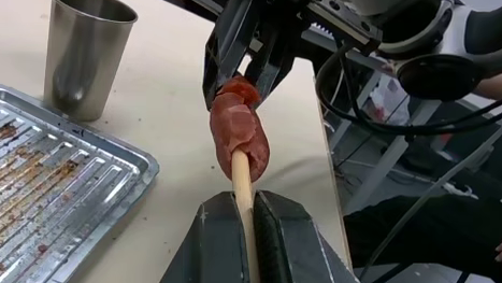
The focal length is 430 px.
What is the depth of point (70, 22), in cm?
28.7
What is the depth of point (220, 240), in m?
0.07
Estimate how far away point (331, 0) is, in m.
0.22
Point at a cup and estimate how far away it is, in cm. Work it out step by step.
Location: (91, 24)
Edges: (48, 42), (117, 67)
Size in pixels = √((117 − 48)² + (67 − 42)²) = 73 px
Real size ≈ 5.0 cm
Depth = focal length × real size ÷ size in pixels = 430 × 5.0 ÷ 73 = 29.5 cm
